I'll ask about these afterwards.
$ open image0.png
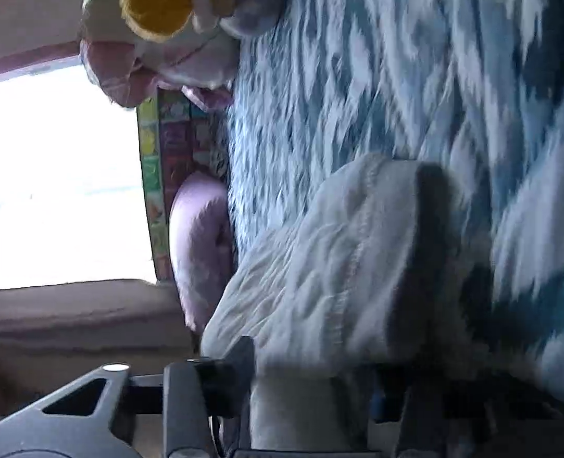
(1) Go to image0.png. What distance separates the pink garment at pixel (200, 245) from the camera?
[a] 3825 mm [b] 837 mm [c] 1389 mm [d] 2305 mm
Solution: c
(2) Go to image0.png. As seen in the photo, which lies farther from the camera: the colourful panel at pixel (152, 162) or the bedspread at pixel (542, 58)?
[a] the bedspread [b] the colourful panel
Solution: b
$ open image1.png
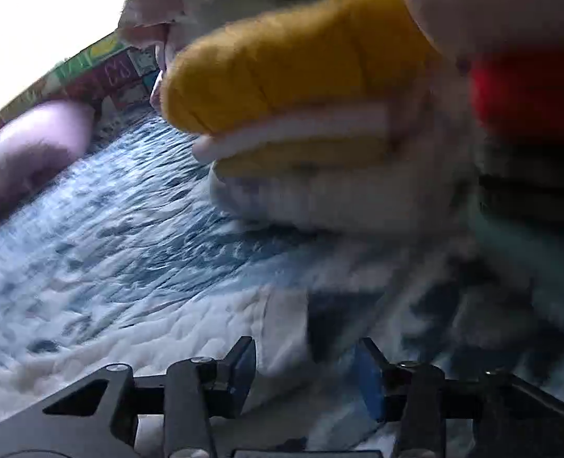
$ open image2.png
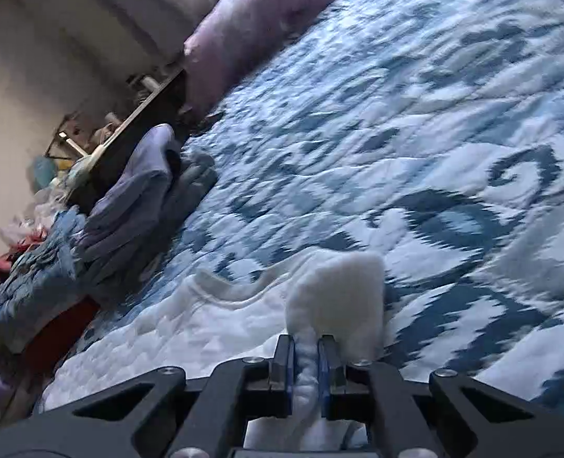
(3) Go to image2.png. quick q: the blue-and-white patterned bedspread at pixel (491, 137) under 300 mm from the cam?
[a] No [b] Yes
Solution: b
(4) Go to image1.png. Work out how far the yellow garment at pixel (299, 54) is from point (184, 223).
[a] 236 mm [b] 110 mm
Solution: a
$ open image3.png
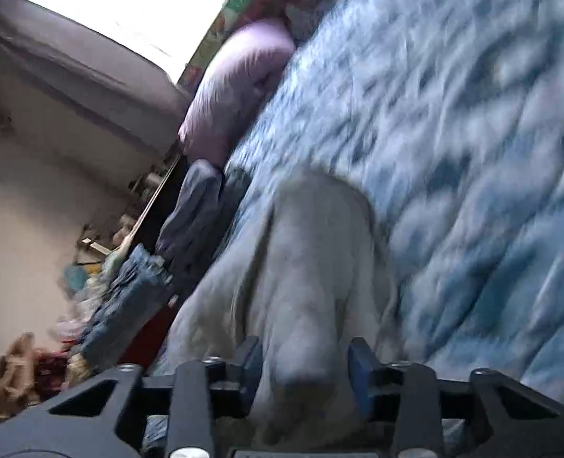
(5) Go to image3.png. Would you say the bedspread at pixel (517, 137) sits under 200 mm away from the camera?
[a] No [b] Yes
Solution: b
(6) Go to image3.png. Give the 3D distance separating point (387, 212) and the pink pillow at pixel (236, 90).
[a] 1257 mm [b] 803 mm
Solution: a
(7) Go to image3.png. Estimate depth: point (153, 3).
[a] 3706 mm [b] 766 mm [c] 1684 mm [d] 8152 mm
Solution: c
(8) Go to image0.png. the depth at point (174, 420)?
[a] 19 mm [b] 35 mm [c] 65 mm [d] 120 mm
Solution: c
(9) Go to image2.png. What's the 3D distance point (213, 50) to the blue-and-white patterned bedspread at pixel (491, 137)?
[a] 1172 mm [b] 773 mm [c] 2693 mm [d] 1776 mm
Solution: a
